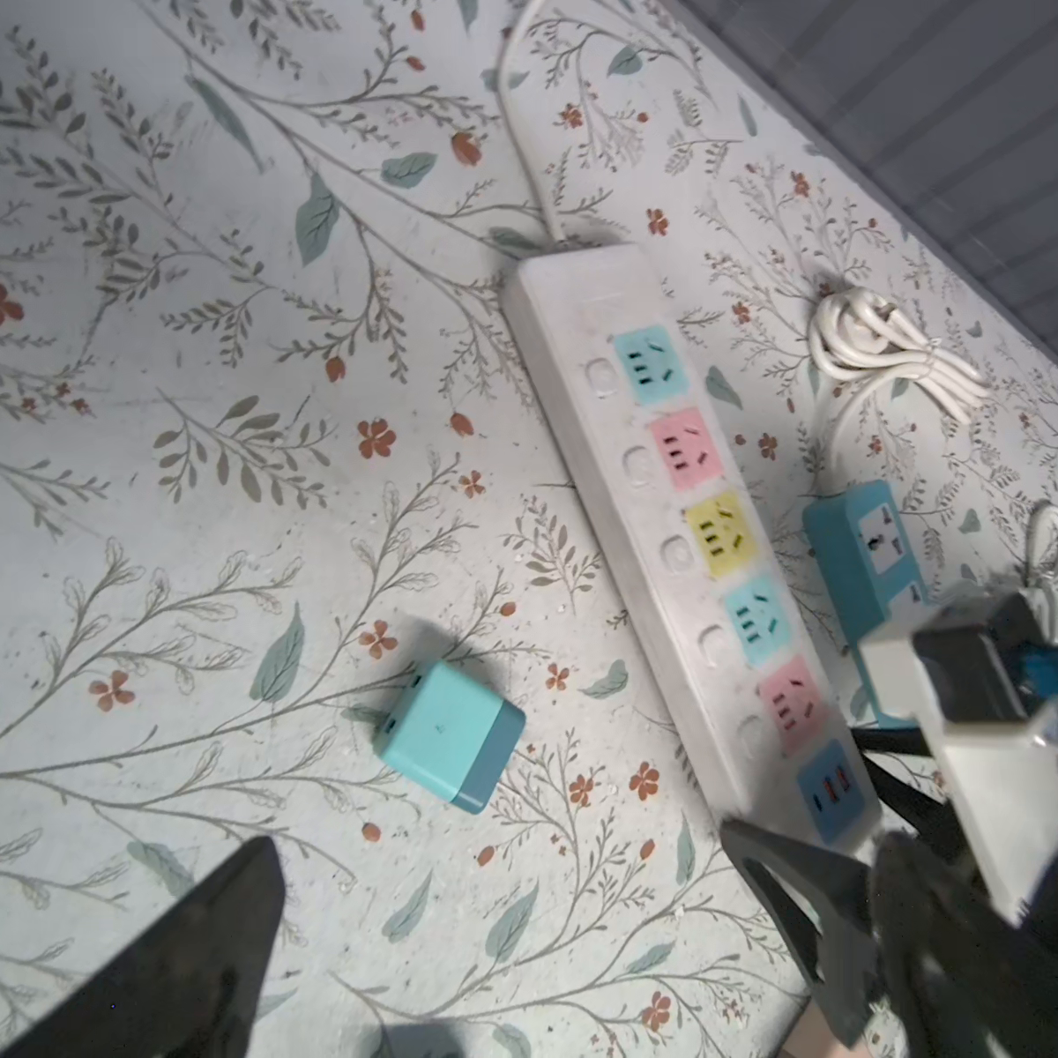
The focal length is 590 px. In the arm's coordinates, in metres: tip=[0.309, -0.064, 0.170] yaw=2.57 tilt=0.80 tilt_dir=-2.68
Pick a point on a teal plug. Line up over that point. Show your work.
Teal plug: pixel (448, 736)
Going straight down, the gripper lands at: (387, 752)
Gap right in the image ≈ 0.022 m
Gap up in the image ≈ 0.005 m
Image right, in the arm's axes = (cos(yaw), sin(yaw)) = (cos(2.57), sin(2.57)) = (-0.841, 0.541)
Image up, in the arm's axes = (-sin(yaw), cos(yaw)) = (-0.541, -0.841)
Move = gap right × image right + gap up × image up = 0.022 × (-0.841, 0.541) + 0.005 × (-0.541, -0.841) = (-0.021, 0.008) m
Goal = tip + move = (0.309, -0.064) + (-0.021, 0.008) = (0.288, -0.056) m
Length of the move = √((-0.021)² + 0.008²) = 0.022 m
Already lined up (within 0.02 m)? 0.022 ≥ 0.02, so no
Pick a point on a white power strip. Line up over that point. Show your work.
White power strip: pixel (742, 681)
Going straight down, the gripper lands at: (387, 752)
Gap right in the image ≈ 0.154 m
Gap up in the image ≈ 0.022 m
Image right, in the arm's axes = (cos(yaw), sin(yaw)) = (cos(2.57), sin(2.57)) = (-0.841, 0.541)
Image up, in the arm's axes = (-sin(yaw), cos(yaw)) = (-0.541, -0.841)
Move = gap right × image right + gap up × image up = 0.154 × (-0.841, 0.541) + 0.022 × (-0.541, -0.841) = (-0.141, 0.065) m
Goal = tip + move = (0.309, -0.064) + (-0.141, 0.065) = (0.168, 0.001) m
Length of the move = √((-0.141)² + 0.065²) = 0.155 m
Already lined up (within 0.02 m)? 0.155 ≥ 0.02, so no
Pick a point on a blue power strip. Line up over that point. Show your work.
Blue power strip: pixel (853, 526)
Going straight down, the gripper lands at: (387, 752)
Gap right in the image ≈ 0.262 m
Gap up in the image ≈ 0.102 m
Image right, in the arm's axes = (cos(yaw), sin(yaw)) = (cos(2.57), sin(2.57)) = (-0.841, 0.541)
Image up, in the arm's axes = (-sin(yaw), cos(yaw)) = (-0.541, -0.841)
Move = gap right × image right + gap up × image up = 0.262 × (-0.841, 0.541) + 0.102 × (-0.541, -0.841) = (-0.276, 0.056) m
Goal = tip + move = (0.309, -0.064) + (-0.276, 0.056) = (0.033, -0.008) m
Length of the move = √((-0.276)² + 0.056²) = 0.282 m
Already lined up (within 0.02 m)? 0.282 ≥ 0.02, so no
